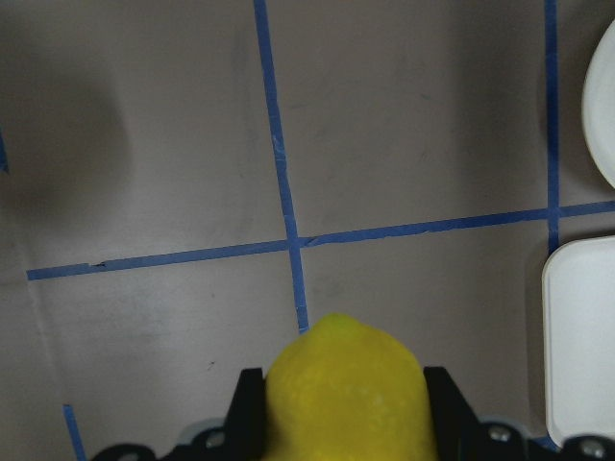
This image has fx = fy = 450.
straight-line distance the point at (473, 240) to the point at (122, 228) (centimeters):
31.9
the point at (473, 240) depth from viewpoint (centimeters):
40.9
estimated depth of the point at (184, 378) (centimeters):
43.9
